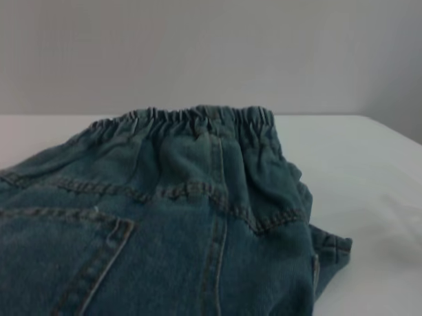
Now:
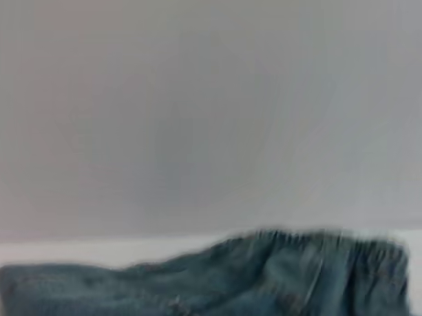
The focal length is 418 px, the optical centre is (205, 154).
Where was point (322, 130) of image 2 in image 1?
[220, 12]
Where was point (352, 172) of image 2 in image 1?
[252, 61]
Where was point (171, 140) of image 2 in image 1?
[47, 11]
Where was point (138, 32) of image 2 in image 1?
out of view
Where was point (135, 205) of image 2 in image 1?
[14, 84]
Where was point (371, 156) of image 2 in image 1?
[272, 45]
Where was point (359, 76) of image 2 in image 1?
out of view
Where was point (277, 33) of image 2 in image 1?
out of view
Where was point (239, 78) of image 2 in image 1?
out of view
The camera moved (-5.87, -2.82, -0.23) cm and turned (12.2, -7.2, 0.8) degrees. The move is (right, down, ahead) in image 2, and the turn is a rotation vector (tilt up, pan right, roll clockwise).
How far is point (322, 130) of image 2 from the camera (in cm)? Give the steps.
Match in image 1: (220, 12)
Lens distortion: small
With the camera's turn undone = (220, 12) rotated by (-12.2, 7.2, -0.8) degrees = (270, 104)
Parallax in x = 270 − 322 = -52 px
Pixels from centre = 270 − 205 = 65 px
Depth = (focal length × move right − pixels from centre × move ahead) ÷ parallax = (418 × (-5.87) − 65 × (-0.23)) ÷ (-52) = (-2453.66 − (-14.95)) ÷ (-52) = -2438.71 ÷ (-52) = 46.9 cm
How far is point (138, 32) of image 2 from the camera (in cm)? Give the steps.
Match in image 1: out of view, so can't triangulate
Estimated depth ≈ 36.2 cm
